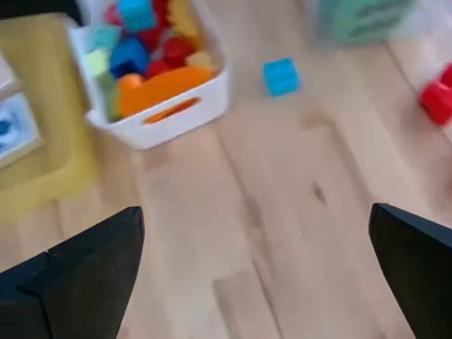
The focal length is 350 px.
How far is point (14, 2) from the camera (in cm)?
21.9
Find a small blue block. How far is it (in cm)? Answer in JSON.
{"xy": [280, 74], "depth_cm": 36.4}
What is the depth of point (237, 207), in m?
0.345
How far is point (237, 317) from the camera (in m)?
0.312
